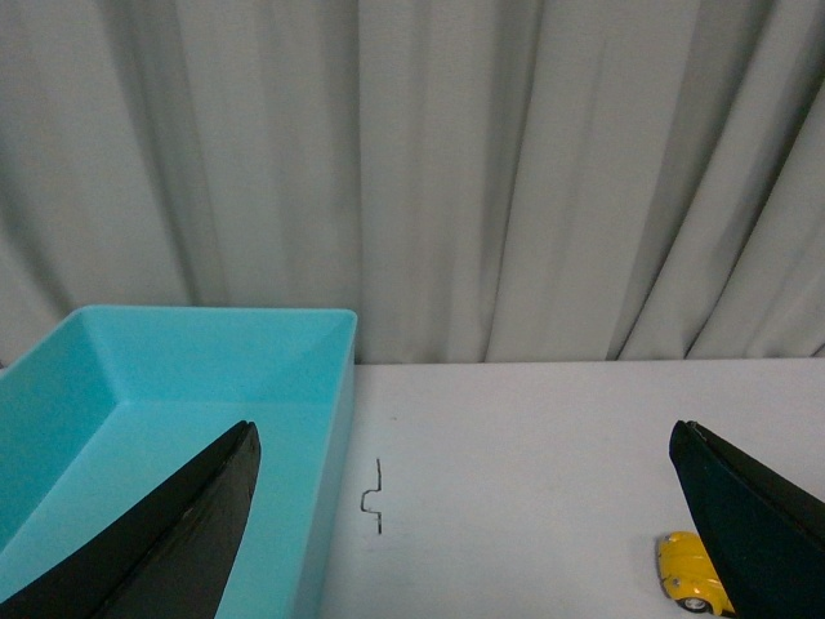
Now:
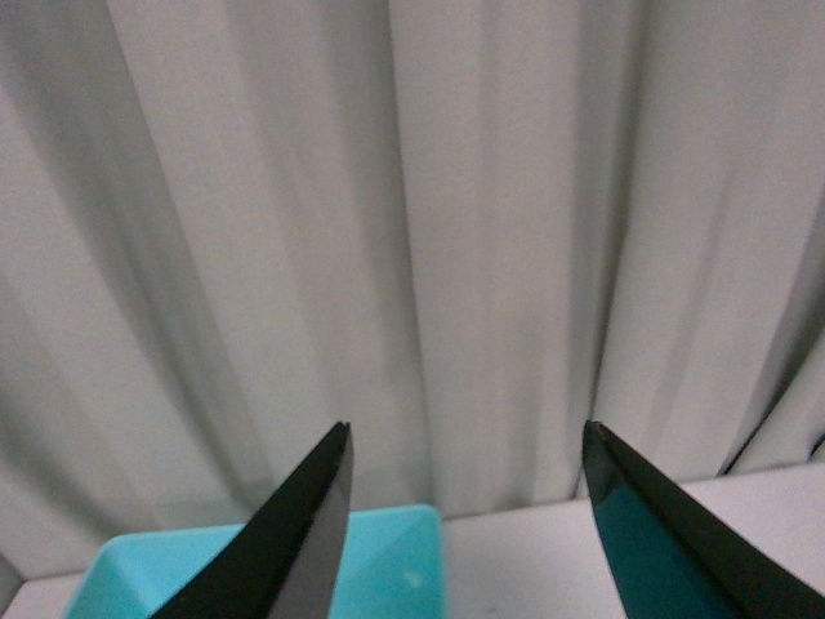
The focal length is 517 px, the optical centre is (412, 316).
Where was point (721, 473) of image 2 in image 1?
[609, 358]
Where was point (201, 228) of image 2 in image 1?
[186, 30]
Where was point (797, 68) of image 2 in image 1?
out of view
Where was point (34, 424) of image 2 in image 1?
[28, 204]
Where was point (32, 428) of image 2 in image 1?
[27, 208]
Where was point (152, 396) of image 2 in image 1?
[131, 180]
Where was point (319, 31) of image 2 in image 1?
out of view
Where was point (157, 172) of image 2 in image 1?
out of view
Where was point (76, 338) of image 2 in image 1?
[75, 115]
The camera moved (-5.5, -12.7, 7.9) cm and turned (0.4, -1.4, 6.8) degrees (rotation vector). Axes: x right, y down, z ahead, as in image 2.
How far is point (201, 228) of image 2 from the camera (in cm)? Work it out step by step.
Same point in image 1: (186, 30)
Lens distortion: small
With the camera's turn undone = (186, 30) rotated by (-0.4, 1.4, -6.8) degrees = (170, 65)
Parallax in y = 65 - 228 = -163 px
Pixels from centre = 65 - 316 = -251 px
Depth = (focal length * move down - pixels from centre * move ahead) / parallax = (517 * (-12.7) - (-251) * 7.9) / (-163) = (-6565.9 - (-1982.9)) / (-163) = -4583 / (-163) = 28.1 cm
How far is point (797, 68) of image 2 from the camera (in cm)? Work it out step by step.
Same point in image 1: out of view, so can't triangulate
Depth by eye ~ 25.2 cm
